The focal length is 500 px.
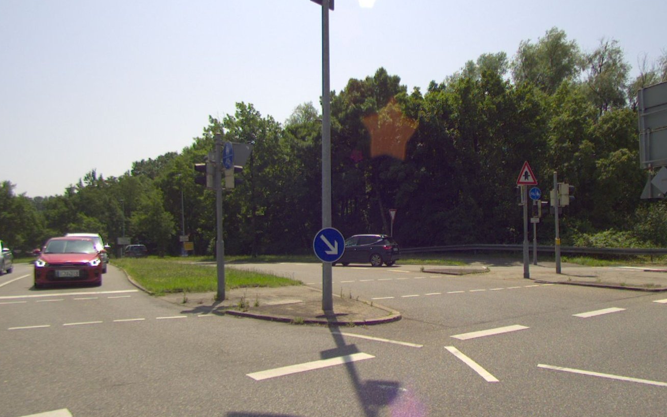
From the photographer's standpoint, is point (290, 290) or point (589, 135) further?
point (589, 135)

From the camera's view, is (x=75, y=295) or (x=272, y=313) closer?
(x=272, y=313)

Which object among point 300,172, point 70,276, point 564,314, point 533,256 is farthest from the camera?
point 300,172

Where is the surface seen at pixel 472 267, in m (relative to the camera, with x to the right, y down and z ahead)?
(6.03, 2.45, 21.35)

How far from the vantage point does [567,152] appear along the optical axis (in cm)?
3073

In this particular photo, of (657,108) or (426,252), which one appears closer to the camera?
(657,108)

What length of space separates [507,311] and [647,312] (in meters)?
2.46

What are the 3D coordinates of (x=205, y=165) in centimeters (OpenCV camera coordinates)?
(-273, -89, 1109)

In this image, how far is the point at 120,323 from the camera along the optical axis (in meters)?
8.08

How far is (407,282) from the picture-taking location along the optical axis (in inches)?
558

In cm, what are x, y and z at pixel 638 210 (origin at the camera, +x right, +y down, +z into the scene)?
(2317, 11, 3700)

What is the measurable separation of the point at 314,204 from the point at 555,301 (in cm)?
3292

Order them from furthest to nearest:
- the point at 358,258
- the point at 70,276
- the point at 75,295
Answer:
the point at 358,258
the point at 70,276
the point at 75,295

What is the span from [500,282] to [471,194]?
17526mm

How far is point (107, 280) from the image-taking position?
17.4 meters

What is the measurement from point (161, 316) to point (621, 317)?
307 inches

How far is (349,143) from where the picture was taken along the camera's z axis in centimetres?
4115

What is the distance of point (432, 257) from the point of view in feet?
90.4

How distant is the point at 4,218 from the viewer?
81553mm

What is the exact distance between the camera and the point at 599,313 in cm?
847

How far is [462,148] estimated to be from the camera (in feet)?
102

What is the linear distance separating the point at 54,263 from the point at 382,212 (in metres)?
25.2

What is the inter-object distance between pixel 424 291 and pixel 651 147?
946cm
